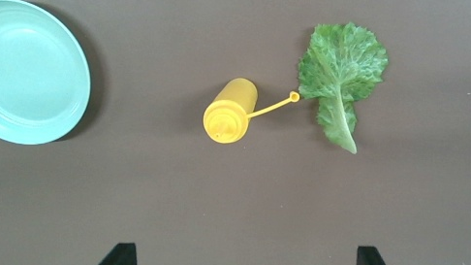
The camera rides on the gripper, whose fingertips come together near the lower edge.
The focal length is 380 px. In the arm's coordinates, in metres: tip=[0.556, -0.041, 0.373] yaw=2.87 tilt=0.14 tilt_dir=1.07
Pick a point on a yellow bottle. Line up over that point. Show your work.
Yellow bottle: pixel (228, 115)
Going straight down, the gripper lands at: (272, 93)
Gap right in the image ≈ -0.040 m
Gap up in the image ≈ 0.006 m (measured parallel to the ground, though from here the point appears below the landing spot)
Image right, in the arm's axes = (cos(yaw), sin(yaw)) = (cos(2.87), sin(2.87)) = (-0.963, 0.268)
Image up, in the arm's axes = (-sin(yaw), cos(yaw)) = (-0.268, -0.963)
Move = gap right × image right + gap up × image up = -0.040 × (-0.963, 0.268) + 0.006 × (-0.268, -0.963) = (0.037, -0.016) m
New position = tip + move = (0.556, -0.041) + (0.037, -0.016) = (0.593, -0.057) m
Distance to move = √(0.037² + (-0.016)²) = 0.040 m
Lined up before the move (within 0.02 m)? 0.040 ≥ 0.02, so no
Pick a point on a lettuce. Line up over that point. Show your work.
Lettuce: pixel (342, 65)
Going straight down, the gripper lands at: (272, 93)
Gap right in the image ≈ 0.094 m
Gap up in the image ≈ 0.041 m
Image right, in the arm's axes = (cos(yaw), sin(yaw)) = (cos(2.87), sin(2.87)) = (-0.963, 0.268)
Image up, in the arm's axes = (-sin(yaw), cos(yaw)) = (-0.268, -0.963)
Move = gap right × image right + gap up × image up = 0.094 × (-0.963, 0.268) + 0.041 × (-0.268, -0.963) = (-0.102, -0.014) m
New position = tip + move = (0.556, -0.041) + (-0.102, -0.014) = (0.454, -0.055) m
Distance to move = √((-0.102)² + (-0.014)²) = 0.103 m
Lined up before the move (within 0.02 m)? 0.103 ≥ 0.02, so no
